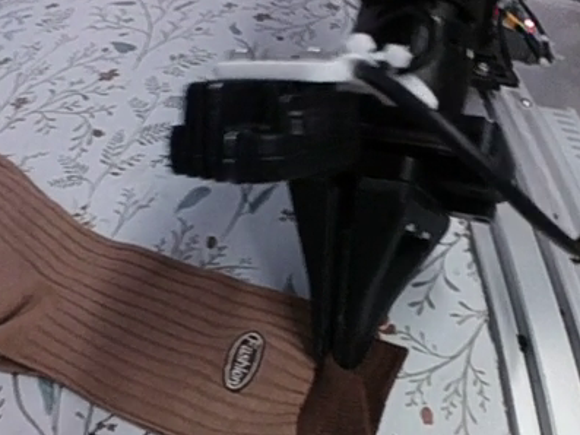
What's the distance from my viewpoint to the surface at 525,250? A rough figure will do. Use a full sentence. The distance from the camera to the surface at 525,250 is 10 inches.
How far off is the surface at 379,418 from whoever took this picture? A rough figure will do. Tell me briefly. The camera depth at the surface at 379,418 is 8 inches.
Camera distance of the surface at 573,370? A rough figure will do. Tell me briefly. The surface at 573,370 sits 8 inches from the camera.
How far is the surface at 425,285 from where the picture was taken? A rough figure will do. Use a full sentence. The range from the camera to the surface at 425,285 is 9 inches.
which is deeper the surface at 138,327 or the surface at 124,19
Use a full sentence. Between the surface at 124,19 and the surface at 138,327, the one that lies farther from the camera is the surface at 124,19.
